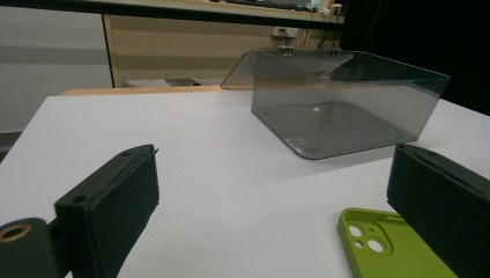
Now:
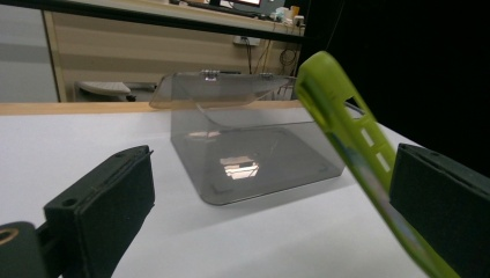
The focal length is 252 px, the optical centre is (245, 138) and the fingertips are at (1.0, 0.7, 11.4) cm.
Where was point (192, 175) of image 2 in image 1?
[282, 137]
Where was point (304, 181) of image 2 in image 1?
[384, 143]
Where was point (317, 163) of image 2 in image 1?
[391, 130]
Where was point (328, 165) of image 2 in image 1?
[402, 131]
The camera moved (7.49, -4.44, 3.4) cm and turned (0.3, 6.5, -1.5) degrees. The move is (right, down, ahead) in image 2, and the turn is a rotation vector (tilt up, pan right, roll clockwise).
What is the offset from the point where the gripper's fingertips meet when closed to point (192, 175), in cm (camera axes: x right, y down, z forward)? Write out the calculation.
Match in image 1: (282, 137)
Lens distortion: small
Without the rotation = (282, 137) rotated by (-0.3, -6.5, 1.5) degrees = (253, 139)
Disparity in x = 253 - 192 = 61 px
Pixels from centre = 253 - 245 = 8 px
Depth = (focal length × move right - pixels from centre × move ahead) / disparity = (252 × 7.49 - 8 × 3.4) / 61 = (1887.48 - 27.2) / 61 = 1860.28 / 61 = 30.5 cm
Right of the camera = (x - centre x) × depth / focal length = (192 - 245) × 30.5 / 252 = -6.4 cm
Down from the camera = (y - centre y) × depth / focal length = (175 - 138) × 30.5 / 252 = 4.5 cm
Offset = (right, down, depth) - fingertips = (-6.4, 4.5, 30.5) - (1.0, 0.7, 11.4) = (-7.4, 3.8, 19.1) cm
Would closing now pinch that exact spot? no
